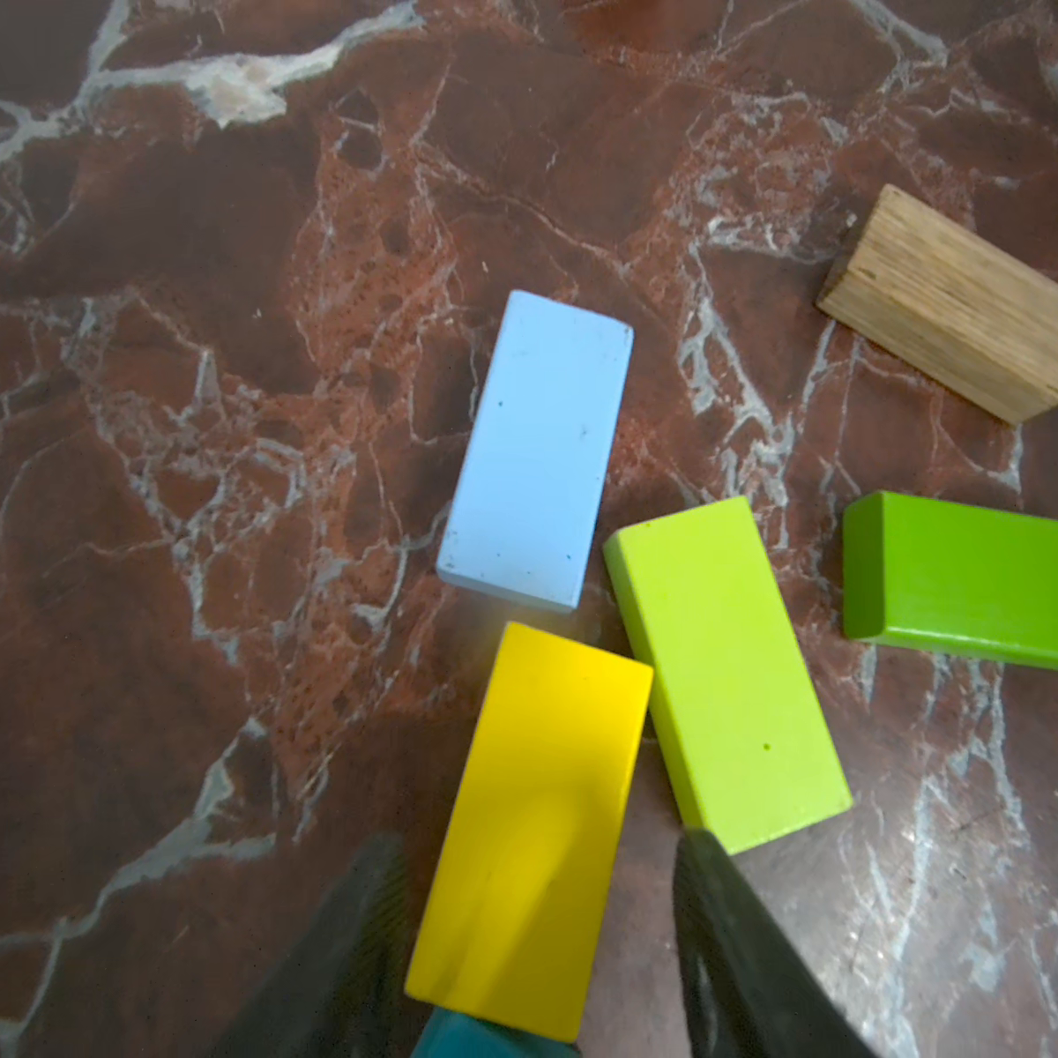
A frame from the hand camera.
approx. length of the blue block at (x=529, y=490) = 6.1 cm
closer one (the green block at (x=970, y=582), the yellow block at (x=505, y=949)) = The yellow block
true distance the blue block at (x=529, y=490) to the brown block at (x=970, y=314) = 11.7 cm
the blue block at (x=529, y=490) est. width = 2.9 cm
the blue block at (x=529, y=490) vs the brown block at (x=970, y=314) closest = The blue block
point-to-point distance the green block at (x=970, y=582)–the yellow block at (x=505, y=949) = 11.7 cm
